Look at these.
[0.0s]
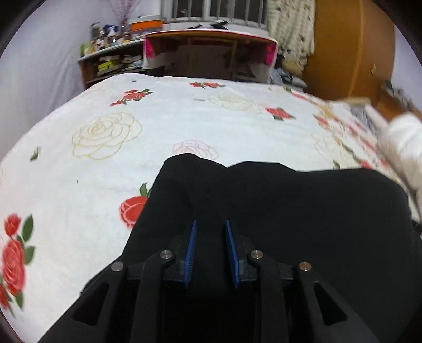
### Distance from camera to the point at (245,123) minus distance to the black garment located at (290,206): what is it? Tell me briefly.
It's 224 mm deeper.

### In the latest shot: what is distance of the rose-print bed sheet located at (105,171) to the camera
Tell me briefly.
Depth: 219 mm.

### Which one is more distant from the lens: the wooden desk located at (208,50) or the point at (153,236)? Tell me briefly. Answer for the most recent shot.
The wooden desk located at (208,50) is the farther one.

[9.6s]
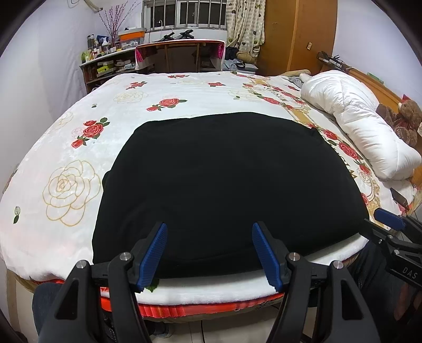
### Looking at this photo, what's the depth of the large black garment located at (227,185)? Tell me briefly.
The large black garment located at (227,185) sits about 227 mm away.

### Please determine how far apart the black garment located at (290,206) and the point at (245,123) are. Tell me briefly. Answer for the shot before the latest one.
About 275 mm.

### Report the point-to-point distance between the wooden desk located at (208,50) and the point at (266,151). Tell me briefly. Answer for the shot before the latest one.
Estimated: 1404 mm.

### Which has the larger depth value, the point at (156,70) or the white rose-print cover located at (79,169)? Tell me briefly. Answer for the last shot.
The point at (156,70), I'd say.

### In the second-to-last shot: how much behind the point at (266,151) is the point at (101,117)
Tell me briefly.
Something like 50 mm.

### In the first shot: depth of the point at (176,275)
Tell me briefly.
Approximately 64 mm.

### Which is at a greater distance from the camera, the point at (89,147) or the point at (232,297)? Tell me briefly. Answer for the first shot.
The point at (89,147) is more distant.

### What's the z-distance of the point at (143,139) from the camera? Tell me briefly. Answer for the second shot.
Approximately 297 mm.

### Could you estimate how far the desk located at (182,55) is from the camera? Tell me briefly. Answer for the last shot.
Roughly 1533 mm.

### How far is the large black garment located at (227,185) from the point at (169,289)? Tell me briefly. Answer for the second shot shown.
roughly 175 mm

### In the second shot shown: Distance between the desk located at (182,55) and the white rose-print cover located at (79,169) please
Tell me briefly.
Looks like 1928 mm.

